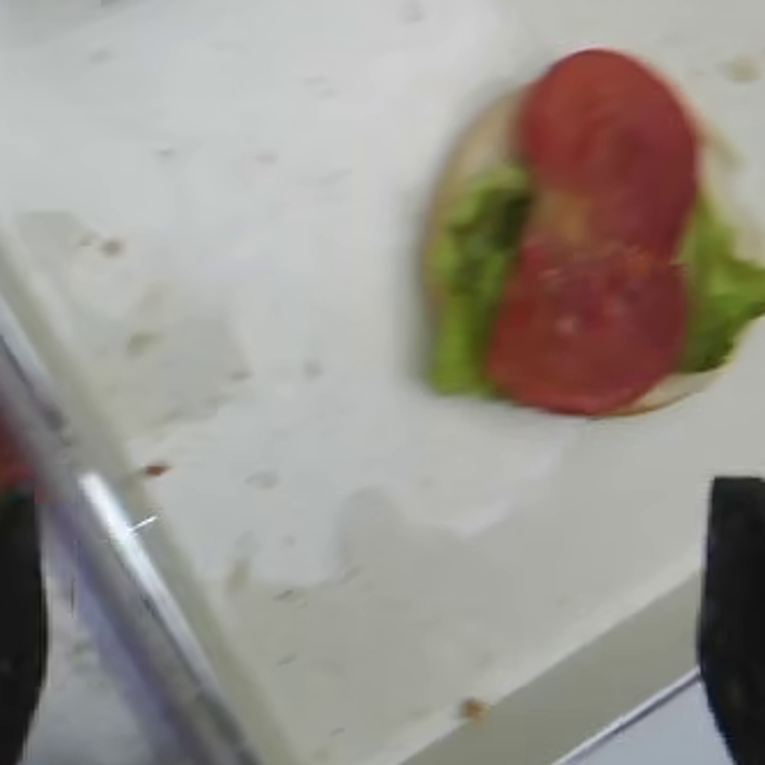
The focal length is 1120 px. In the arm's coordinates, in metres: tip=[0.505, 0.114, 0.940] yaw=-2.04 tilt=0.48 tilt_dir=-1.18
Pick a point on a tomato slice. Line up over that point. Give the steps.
Tomato slice: at (607, 136)
Where the gripper would land: (156, 410)
Error right in the picture ≈ 0.102 m
Error up in the picture ≈ 0.065 m
Picture right, in the arm's axes = (cos(yaw), sin(yaw)) = (cos(-2.04), sin(-2.04)) = (-0.452, -0.892)
Picture up, in the arm's axes = (-sin(yaw), cos(yaw)) = (0.892, -0.452)
Move = error right * picture right + error up * picture up = 0.102 * (-0.452, -0.892) + 0.065 * (0.892, -0.452) = (0.012, -0.120) m
Goal = tip + move = (0.505, 0.114) + (0.012, -0.120) = (0.517, -0.006) m
Distance to move = sqrt(0.012^2 + (-0.120)^2) = 0.121 m
Lined up before moving (within 0.02 m)? 0.121 >= 0.02, so no
